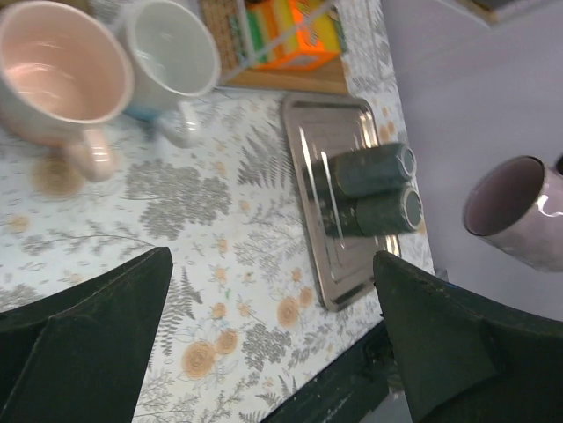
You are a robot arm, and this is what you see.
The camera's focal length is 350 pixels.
Quick one: in the image, is the pale mug @ (65, 70) right of the grey mug @ (513, 211) or left of it?
=> Left
To place the grey mug @ (513, 211) at the pale mug @ (65, 70), would a person move it down or up in the picture?
=> Up
